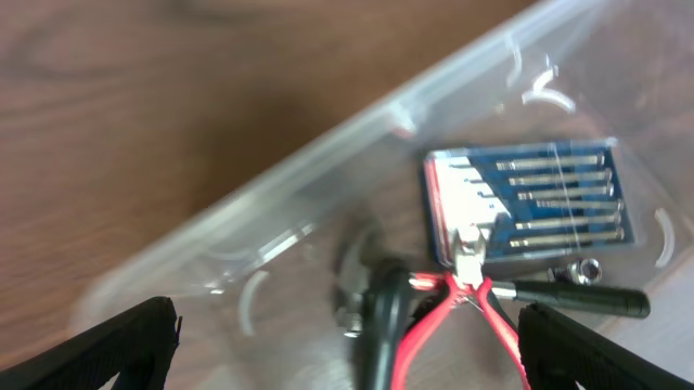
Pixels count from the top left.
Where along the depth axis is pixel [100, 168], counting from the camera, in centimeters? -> 23.2
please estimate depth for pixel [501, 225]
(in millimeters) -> 227
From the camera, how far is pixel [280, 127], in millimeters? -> 246
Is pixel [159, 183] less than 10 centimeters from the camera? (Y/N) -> N
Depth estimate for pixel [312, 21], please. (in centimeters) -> 26.7
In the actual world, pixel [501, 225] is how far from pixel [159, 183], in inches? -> 8.9
